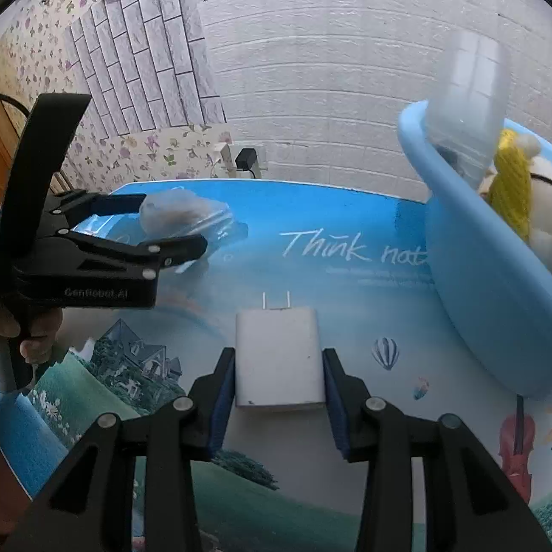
How broad is the white plug adapter (m)?
0.037 meters
The white plug adapter or the bag: which one is nearer the camera?
The white plug adapter
Can you measure the light blue basin @ (x=495, y=297) to the bag @ (x=181, y=217) (m)?
0.186 meters
